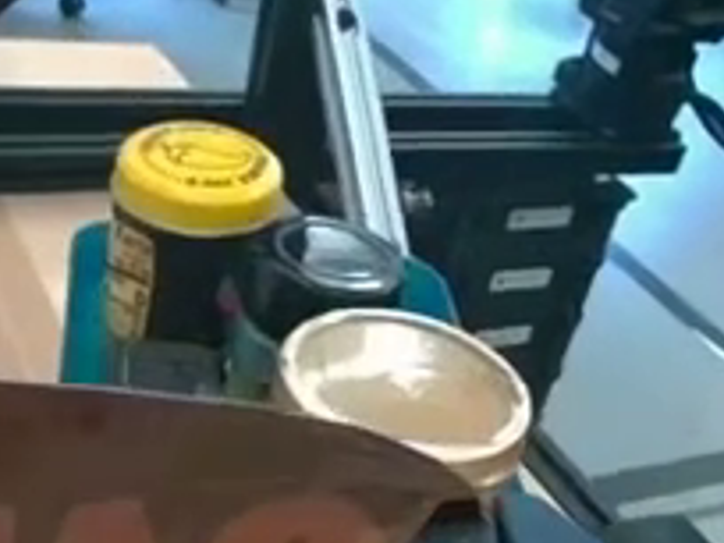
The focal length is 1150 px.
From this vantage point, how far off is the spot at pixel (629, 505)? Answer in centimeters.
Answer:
roughly 175.6 centimeters
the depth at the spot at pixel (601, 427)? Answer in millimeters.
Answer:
roughly 1920 millimeters
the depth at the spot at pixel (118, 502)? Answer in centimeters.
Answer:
roughly 9.9 centimeters
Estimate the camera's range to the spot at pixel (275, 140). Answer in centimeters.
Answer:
roughly 56.9 centimeters
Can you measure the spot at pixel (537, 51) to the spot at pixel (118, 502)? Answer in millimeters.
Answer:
roughly 3393 millimeters
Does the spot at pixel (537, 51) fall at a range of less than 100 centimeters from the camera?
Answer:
no
